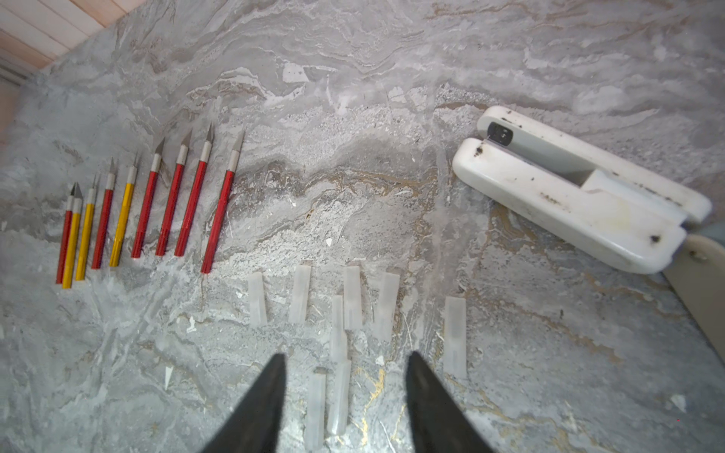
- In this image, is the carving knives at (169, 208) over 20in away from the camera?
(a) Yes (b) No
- (b) No
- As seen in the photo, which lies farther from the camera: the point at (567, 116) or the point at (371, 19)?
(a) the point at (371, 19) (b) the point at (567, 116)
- (a) the point at (371, 19)
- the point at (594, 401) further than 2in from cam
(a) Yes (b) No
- (a) Yes
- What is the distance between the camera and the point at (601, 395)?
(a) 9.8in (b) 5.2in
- (b) 5.2in
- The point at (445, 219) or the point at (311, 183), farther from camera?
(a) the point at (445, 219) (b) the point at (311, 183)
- (b) the point at (311, 183)
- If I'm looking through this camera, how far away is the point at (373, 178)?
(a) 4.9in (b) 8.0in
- (b) 8.0in
